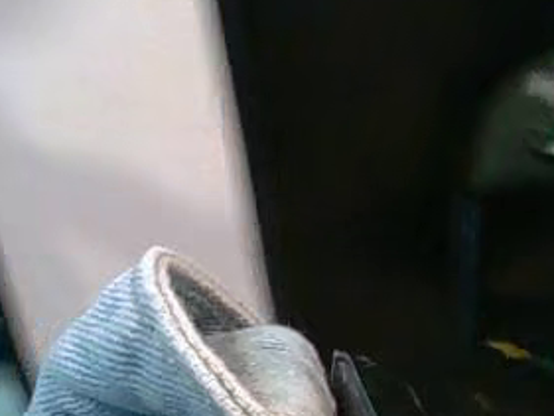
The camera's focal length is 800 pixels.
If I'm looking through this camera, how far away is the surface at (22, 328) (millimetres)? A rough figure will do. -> 1023 mm
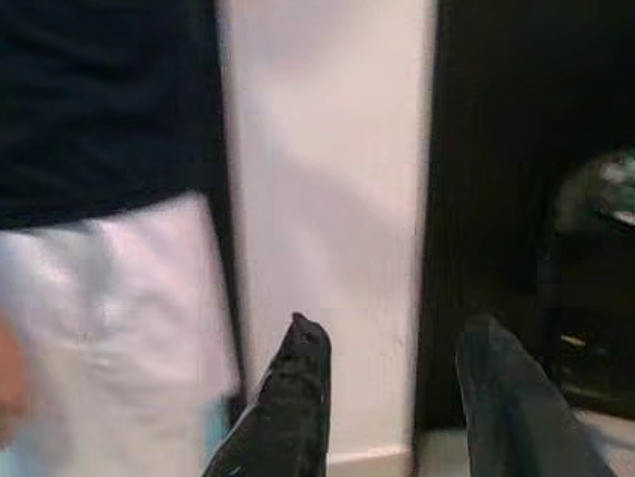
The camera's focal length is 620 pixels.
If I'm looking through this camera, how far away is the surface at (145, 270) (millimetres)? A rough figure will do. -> 530 mm
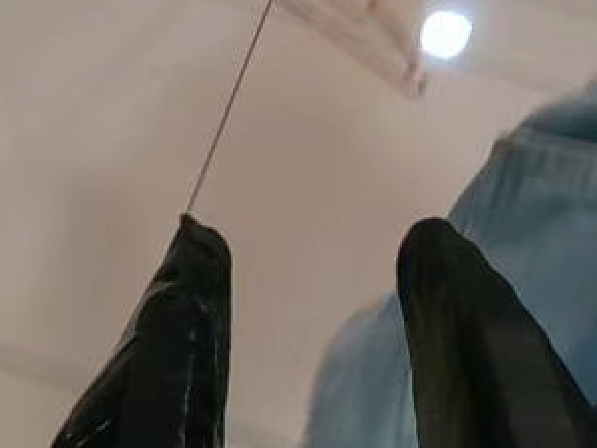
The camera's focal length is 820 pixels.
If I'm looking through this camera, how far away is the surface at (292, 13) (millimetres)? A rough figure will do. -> 1072 mm
